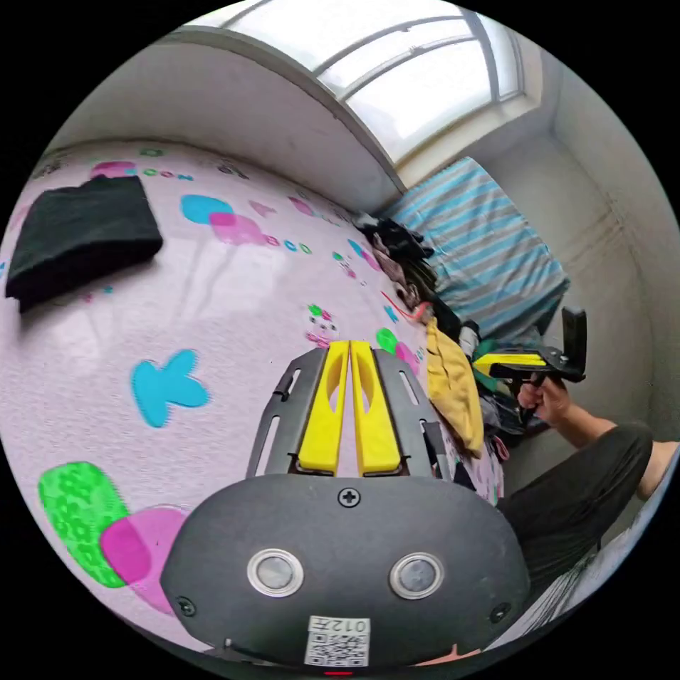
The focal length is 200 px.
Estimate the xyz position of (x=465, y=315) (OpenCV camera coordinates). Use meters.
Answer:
(0.786, -0.161, 1.118)

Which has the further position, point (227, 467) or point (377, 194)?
point (377, 194)

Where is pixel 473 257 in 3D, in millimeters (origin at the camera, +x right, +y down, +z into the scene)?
(814, -510, 1011)

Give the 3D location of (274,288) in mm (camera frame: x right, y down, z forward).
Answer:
(-121, -96, 355)

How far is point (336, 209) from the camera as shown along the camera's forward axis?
3.280 ft

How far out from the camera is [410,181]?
1126mm

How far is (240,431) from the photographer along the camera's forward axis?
0.198 meters

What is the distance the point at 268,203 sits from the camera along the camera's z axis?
19.82 inches

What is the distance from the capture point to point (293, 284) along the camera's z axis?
15.71 inches

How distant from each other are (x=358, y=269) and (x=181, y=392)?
66.4cm

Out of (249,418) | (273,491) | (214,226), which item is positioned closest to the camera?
(273,491)

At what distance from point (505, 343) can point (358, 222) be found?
123.2 cm

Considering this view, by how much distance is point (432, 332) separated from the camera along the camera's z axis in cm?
88.7

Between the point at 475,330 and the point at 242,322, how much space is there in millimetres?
1260

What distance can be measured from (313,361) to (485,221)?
1444 millimetres

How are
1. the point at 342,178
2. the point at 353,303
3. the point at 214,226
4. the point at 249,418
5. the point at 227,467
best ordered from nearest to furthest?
the point at 227,467 → the point at 249,418 → the point at 214,226 → the point at 353,303 → the point at 342,178

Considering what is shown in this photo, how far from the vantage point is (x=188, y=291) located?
0.754 ft

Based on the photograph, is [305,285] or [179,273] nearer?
[179,273]

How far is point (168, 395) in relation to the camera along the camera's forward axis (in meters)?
0.160

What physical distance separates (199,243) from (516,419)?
5.389 ft

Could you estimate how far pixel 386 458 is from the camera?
0.061 meters

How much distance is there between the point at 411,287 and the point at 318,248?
50.7 cm
